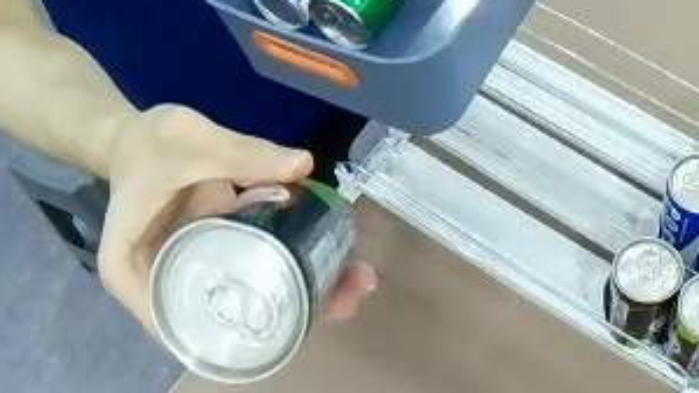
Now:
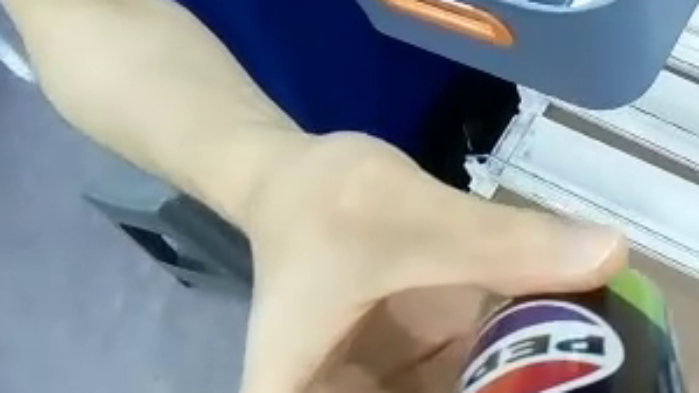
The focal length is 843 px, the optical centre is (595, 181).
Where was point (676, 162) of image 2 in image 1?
[510, 192]
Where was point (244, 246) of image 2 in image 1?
hidden
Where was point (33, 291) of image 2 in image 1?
out of view
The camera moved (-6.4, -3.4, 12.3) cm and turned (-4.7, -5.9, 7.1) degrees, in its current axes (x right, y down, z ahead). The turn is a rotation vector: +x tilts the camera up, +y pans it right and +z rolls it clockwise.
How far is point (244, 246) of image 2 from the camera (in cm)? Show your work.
Match in image 1: hidden, so can't triangulate
Depth by eye ~ 140.6 cm
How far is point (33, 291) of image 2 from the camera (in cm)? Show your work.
Match in image 1: out of view, so can't triangulate
Depth by eye ~ 167.4 cm
